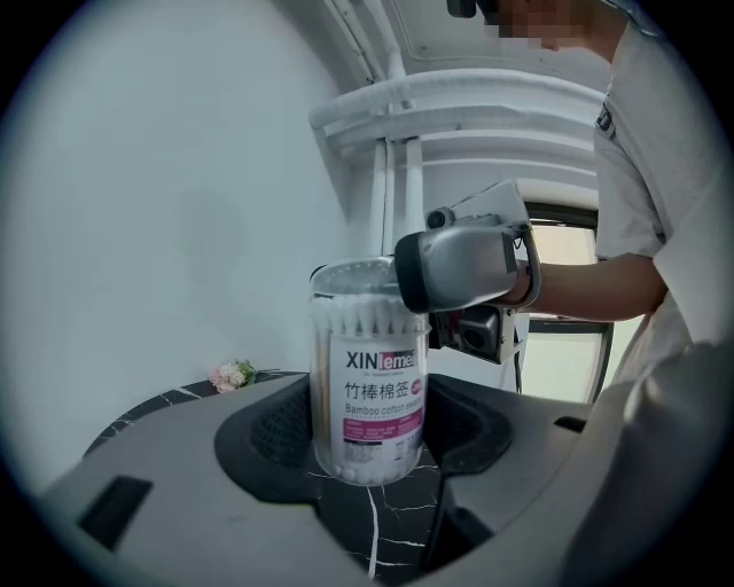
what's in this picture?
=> a gripper is around a clear container of bamboo cotton swabs above a black marble-patterned surface, with a person standing at the right.
Report the point-to-point distance between the surface at (264, 323) and the surface at (321, 345). A rough figure will do.
=> 71cm
Which is nearer in depth, the surface at (264, 323) or the surface at (369, 448)?
=> the surface at (369, 448)
What distance is the surface at (239, 216) from the camera at? A rough figure will do.
=> 52cm
Quick one: the surface at (255, 150) or the cotton swab container near (367, 391), which is farther out from the camera?
=> the surface at (255, 150)
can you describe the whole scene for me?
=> a clear plastic container full of cotton swabs sits between the dark pads of a gripper, over a black surface with white veins. a person in a light short-sleeved top is on the right, with a silver and black device at their hand. behind them are pale walls, white pipes and a window, and some pink and white flowers lie on the left of the surface.
